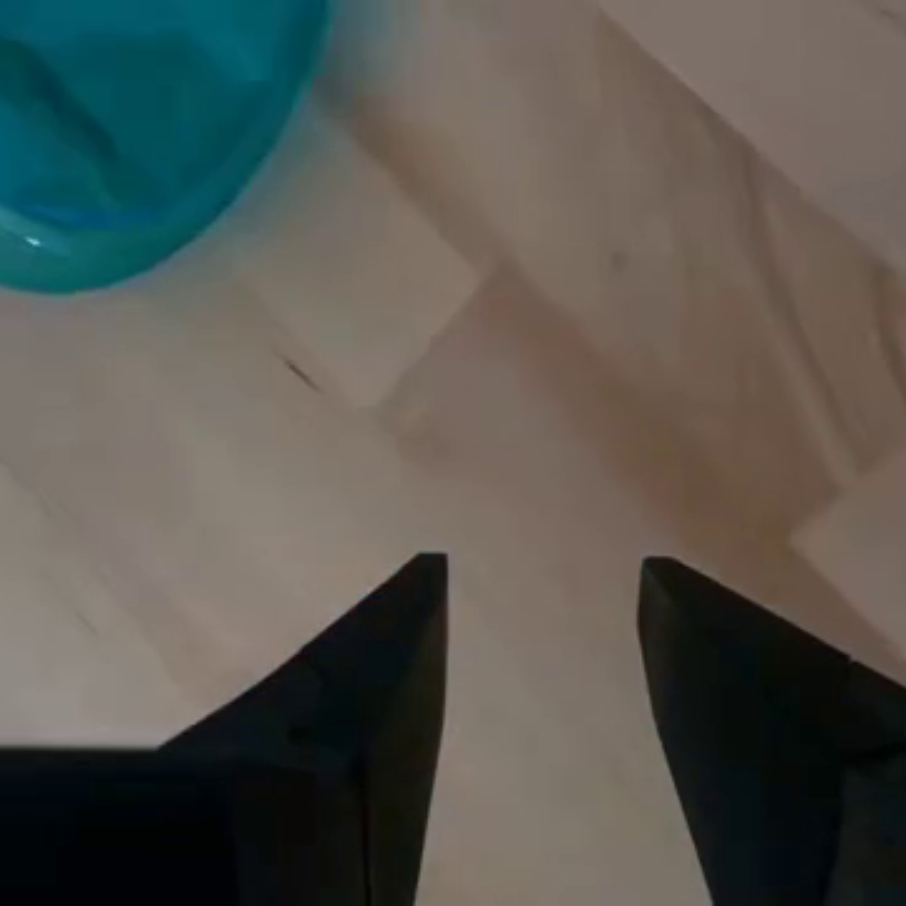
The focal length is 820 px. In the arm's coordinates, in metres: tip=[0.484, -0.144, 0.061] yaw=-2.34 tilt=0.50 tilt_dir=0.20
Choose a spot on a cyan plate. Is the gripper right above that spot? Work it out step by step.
Cyan plate: at (79, 127)
Where the gripper would land: (663, 531)
Error right in the image ≈ -0.134 m
Error up in the image ≈ 0.092 m
Image right, in the arm's axes = (cos(yaw), sin(yaw)) = (cos(-2.34), sin(-2.34)) = (-0.696, -0.718)
Image up, in the arm's axes = (-sin(yaw), cos(yaw)) = (0.718, -0.696)
Move = error right · image right + error up · image up = -0.134 · (-0.696, -0.718) + 0.092 · (0.718, -0.696) = (0.159, 0.032) m
Goal = tip + move = (0.484, -0.144) + (0.159, 0.032) = (0.643, -0.112) m
Distance to move = √(0.159² + 0.032²) = 0.162 m
Lined up (within 0.02 m)? 0.162 ≥ 0.02, so no
